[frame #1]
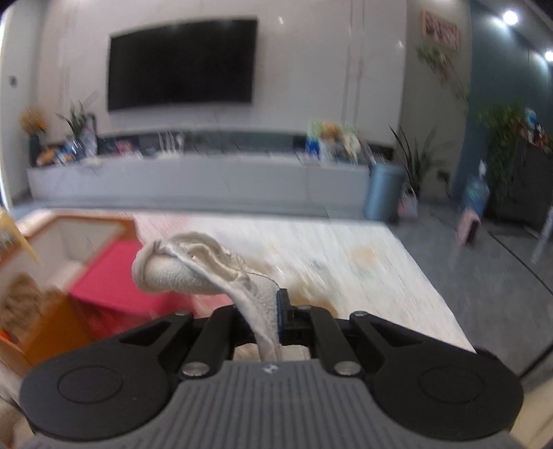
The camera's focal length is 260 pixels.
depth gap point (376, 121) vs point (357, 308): 139cm.
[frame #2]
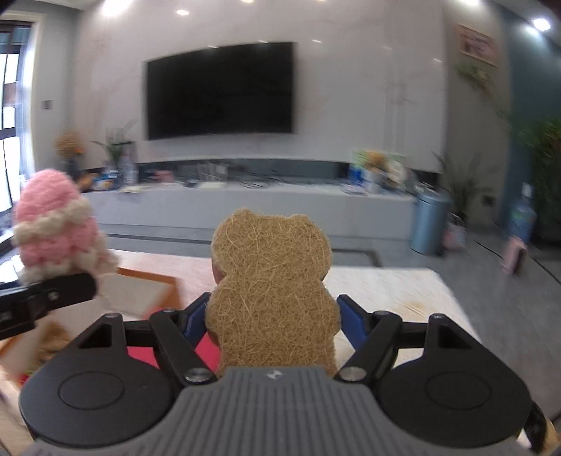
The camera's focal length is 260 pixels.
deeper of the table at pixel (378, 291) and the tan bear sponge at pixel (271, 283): The table.
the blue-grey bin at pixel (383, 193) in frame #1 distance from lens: 161cm.
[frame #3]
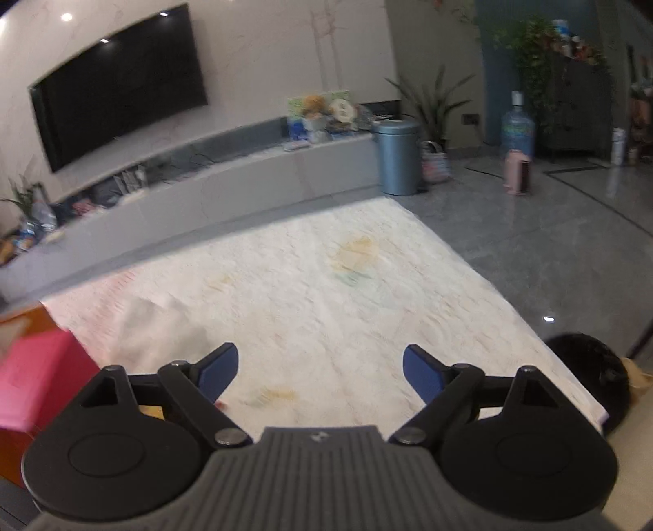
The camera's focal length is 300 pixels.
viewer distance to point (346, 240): 47cm.
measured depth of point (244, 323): 35cm.
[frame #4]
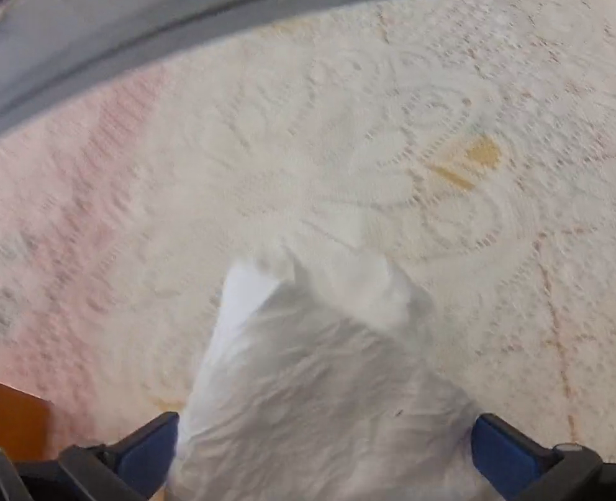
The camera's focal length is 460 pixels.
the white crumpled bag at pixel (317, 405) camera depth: 11cm.
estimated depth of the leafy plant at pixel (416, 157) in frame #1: 178cm.
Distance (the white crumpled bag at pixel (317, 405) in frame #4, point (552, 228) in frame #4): 13cm.
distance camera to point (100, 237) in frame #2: 15cm.
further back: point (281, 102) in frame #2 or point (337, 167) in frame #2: Point (337, 167) in frame #2.
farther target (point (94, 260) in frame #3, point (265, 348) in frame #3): Point (94, 260) in frame #3.
